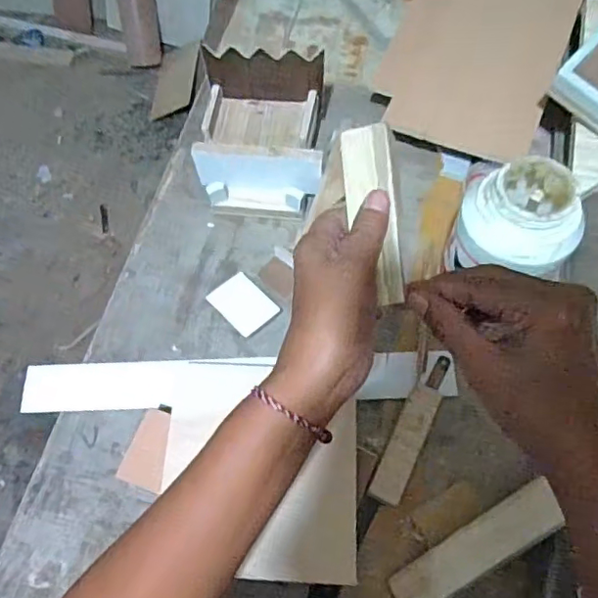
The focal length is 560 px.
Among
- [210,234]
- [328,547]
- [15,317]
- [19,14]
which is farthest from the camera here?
[19,14]

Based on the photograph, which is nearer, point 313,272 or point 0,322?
point 313,272

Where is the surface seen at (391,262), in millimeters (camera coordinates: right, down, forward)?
(50, -20, 309)

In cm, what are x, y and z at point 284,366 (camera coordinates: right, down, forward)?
(-0.8, 3.5, 28.3)

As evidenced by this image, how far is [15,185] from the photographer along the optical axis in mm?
1849

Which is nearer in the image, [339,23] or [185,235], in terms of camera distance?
[185,235]

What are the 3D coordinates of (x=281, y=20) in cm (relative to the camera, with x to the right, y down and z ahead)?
(-2.5, -39.2, 79.4)

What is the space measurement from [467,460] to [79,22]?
2.340 meters

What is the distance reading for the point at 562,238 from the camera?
44.6 cm

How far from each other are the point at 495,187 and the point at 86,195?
159.1 cm

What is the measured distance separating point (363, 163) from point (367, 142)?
0.014 meters

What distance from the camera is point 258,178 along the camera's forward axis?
60.5 cm

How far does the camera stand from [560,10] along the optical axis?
691 mm

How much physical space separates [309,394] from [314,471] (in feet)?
0.677

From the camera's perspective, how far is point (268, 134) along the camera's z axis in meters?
0.635

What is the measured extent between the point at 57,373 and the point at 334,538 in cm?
30.5

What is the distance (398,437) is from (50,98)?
6.608ft

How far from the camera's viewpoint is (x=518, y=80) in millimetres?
652

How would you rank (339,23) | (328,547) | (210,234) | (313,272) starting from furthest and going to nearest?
1. (339,23)
2. (210,234)
3. (328,547)
4. (313,272)

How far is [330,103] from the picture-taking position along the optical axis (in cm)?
71.6

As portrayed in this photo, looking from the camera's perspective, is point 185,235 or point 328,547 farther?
point 185,235

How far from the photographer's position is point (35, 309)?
60.68 inches

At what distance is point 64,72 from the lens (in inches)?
80.69
